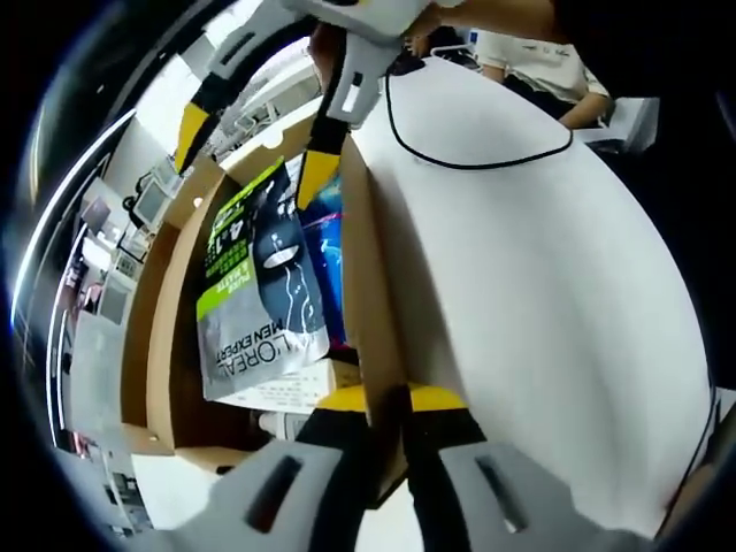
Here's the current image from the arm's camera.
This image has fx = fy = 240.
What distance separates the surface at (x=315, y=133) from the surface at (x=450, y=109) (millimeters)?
254 millimeters

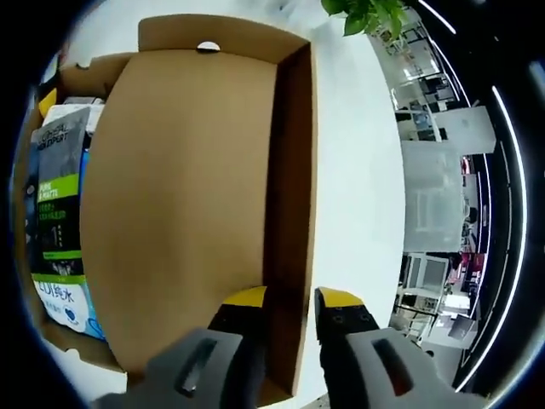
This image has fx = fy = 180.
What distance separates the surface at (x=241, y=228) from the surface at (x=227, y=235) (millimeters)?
11 millimeters

